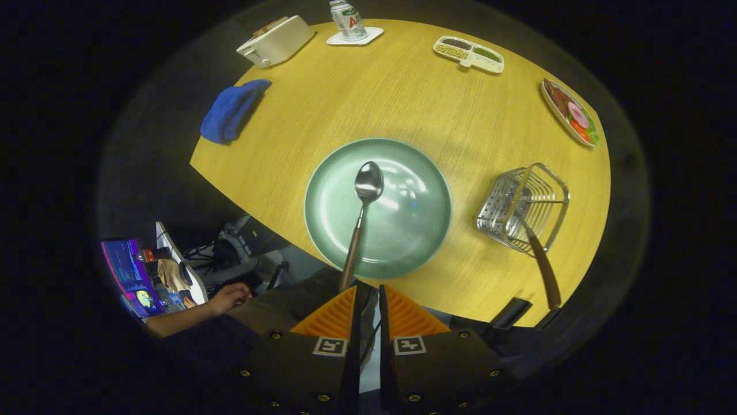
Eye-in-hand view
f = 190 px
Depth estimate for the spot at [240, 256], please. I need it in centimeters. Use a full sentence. From the lens, the spot at [240, 256] is about 111.5 centimeters away.
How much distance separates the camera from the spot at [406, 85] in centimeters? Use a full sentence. Measured from the camera, the spot at [406, 85] is 25.3 centimeters away.
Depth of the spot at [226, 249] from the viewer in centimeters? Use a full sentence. The camera sees the spot at [226, 249] at a depth of 107.5 centimeters.
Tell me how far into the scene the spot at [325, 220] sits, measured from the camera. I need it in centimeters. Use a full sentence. The distance between the lens and the spot at [325, 220] is 27.8 centimeters.
